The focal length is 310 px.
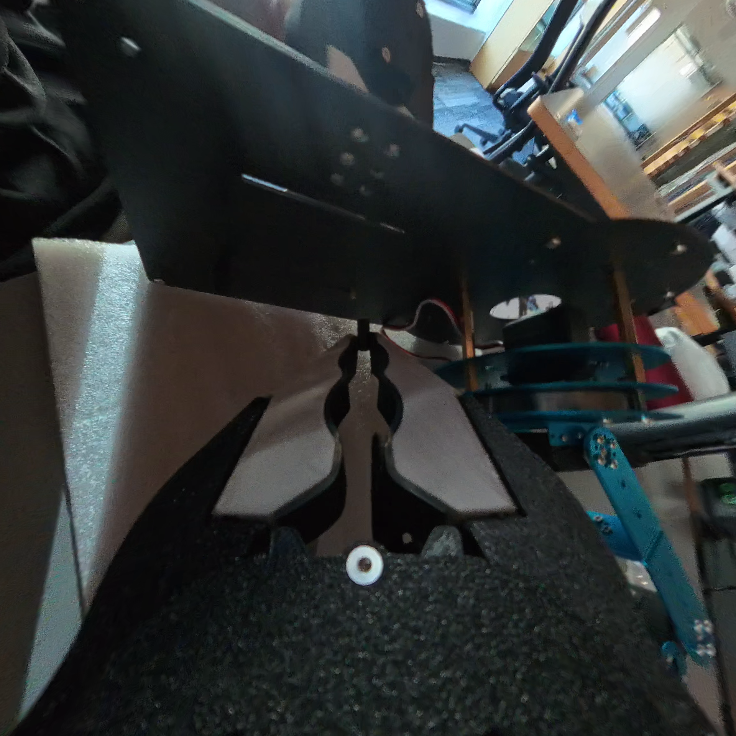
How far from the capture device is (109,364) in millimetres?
135

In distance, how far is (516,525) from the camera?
61 mm

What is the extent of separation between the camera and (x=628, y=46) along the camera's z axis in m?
4.10

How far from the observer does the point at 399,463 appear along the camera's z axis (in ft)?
0.24

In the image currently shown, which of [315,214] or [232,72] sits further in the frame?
[315,214]

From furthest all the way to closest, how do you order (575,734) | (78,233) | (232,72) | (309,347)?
(78,233) → (309,347) → (232,72) → (575,734)

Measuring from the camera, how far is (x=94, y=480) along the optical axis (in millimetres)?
118

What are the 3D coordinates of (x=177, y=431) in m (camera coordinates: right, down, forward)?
(-0.085, 0.028, 0.138)

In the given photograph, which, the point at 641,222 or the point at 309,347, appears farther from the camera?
the point at 309,347

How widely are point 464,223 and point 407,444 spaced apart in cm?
8.4

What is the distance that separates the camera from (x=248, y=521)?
6.2 centimetres

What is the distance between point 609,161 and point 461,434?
1.26m

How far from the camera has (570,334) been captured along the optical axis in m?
0.15

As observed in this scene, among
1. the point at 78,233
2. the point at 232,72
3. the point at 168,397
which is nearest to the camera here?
the point at 232,72

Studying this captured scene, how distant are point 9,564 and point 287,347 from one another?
0.432 feet

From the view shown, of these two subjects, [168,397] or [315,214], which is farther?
[168,397]

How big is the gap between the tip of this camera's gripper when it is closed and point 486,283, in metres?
0.07

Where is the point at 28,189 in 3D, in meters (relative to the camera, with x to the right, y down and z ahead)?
(-0.236, -0.124, 0.214)

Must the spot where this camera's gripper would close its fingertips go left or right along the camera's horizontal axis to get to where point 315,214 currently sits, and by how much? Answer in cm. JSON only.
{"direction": "left", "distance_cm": 1.8}

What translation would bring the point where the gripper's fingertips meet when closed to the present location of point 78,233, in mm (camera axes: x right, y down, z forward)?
(-220, -87, 83)

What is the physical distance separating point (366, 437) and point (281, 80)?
15.9 cm

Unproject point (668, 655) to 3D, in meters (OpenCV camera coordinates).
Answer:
(0.146, 0.140, 0.150)

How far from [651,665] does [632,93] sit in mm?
7128

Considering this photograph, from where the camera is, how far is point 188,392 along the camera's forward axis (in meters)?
0.15

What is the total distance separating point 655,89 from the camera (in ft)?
14.45

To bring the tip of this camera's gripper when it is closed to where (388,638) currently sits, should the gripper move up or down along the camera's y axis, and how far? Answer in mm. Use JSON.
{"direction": "down", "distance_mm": 53}

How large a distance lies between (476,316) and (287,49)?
0.515 ft
